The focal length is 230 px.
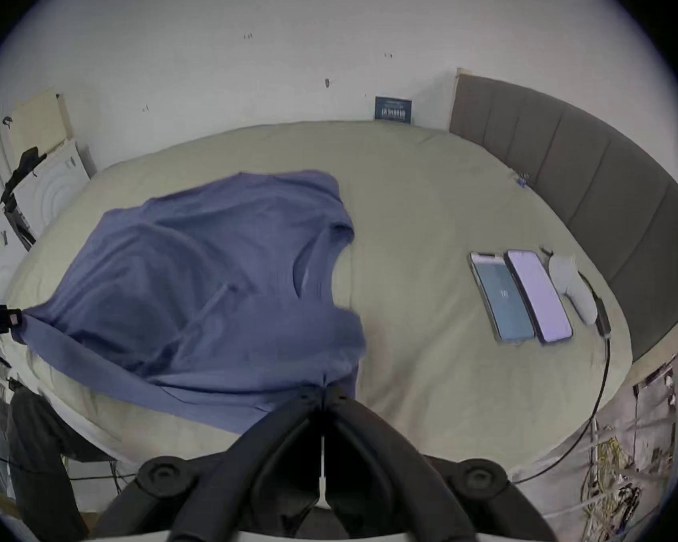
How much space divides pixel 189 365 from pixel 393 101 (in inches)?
47.13

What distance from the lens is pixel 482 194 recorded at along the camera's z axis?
414mm

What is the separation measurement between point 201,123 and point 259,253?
107.8 centimetres

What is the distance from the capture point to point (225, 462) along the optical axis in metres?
0.04

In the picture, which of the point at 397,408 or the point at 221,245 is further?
the point at 221,245

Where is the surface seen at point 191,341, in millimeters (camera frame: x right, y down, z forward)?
(-153, 72, 196)

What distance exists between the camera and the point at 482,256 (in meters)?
0.30

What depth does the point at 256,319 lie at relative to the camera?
22.0 cm

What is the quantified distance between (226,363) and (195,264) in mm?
160

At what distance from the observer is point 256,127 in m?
0.84

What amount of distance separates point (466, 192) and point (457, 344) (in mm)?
344

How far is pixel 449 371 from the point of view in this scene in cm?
20.0

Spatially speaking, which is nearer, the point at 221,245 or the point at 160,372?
the point at 160,372

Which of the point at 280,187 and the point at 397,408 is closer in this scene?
the point at 397,408

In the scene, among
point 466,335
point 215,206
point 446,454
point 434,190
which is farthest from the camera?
point 434,190

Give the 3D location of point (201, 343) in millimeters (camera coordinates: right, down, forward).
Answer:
(-140, 73, 196)

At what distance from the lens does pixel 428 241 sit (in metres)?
0.32

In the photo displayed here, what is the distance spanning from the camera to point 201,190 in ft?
1.26

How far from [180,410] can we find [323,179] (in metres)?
0.40

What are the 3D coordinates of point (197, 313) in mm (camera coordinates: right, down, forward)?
(-161, 46, 224)

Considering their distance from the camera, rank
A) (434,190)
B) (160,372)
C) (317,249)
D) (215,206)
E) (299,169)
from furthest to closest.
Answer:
1. (299,169)
2. (434,190)
3. (215,206)
4. (317,249)
5. (160,372)

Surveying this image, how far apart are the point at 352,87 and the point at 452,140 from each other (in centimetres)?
51.9

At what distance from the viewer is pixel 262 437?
0.06 m
